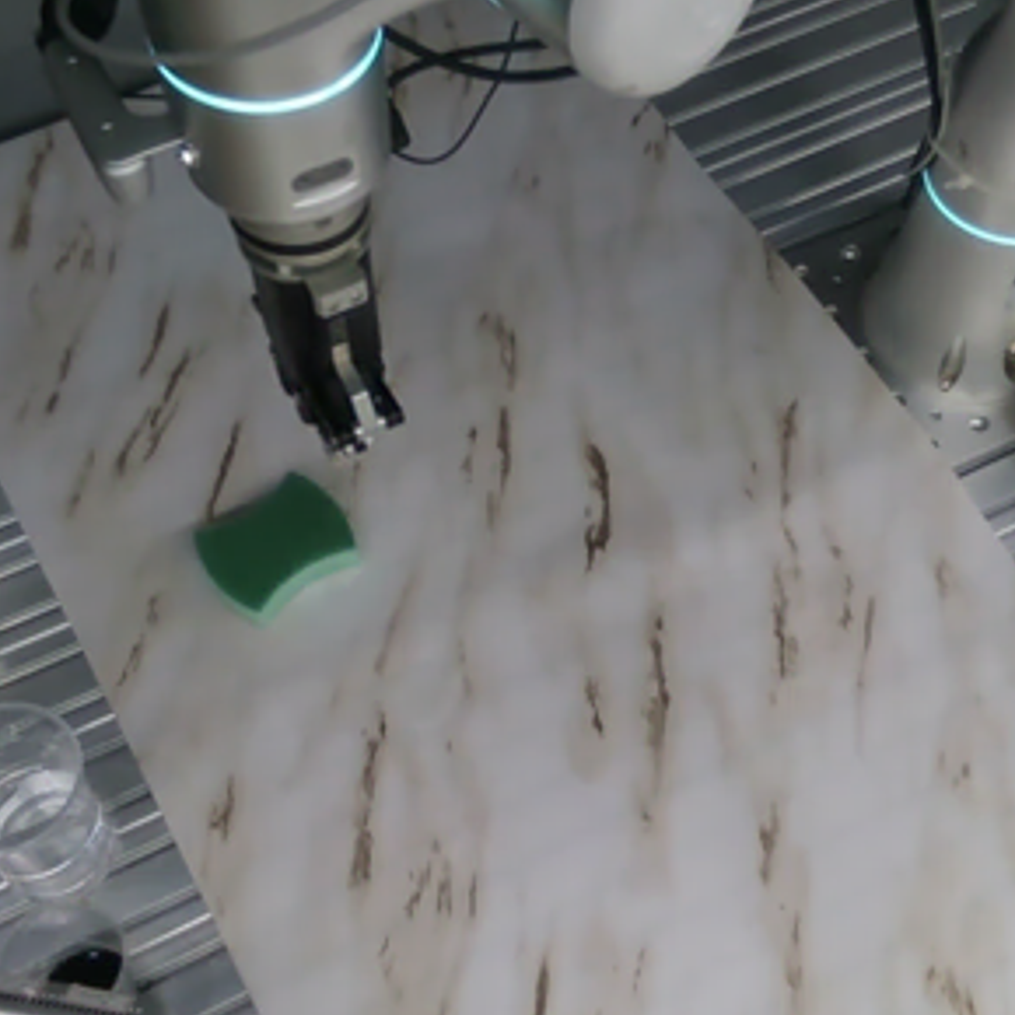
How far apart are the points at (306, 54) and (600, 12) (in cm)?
12.9
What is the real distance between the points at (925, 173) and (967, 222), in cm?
4.7
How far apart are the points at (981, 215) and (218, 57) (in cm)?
58.0
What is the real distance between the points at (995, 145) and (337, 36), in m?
0.504
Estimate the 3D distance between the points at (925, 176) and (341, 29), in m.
0.545
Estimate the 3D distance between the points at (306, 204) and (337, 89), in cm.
6.2
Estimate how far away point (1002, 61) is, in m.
0.975
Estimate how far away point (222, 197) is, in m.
0.740
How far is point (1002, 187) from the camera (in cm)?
104.1
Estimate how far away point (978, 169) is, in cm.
104.1
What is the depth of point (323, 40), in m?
0.664
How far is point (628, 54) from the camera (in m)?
0.635
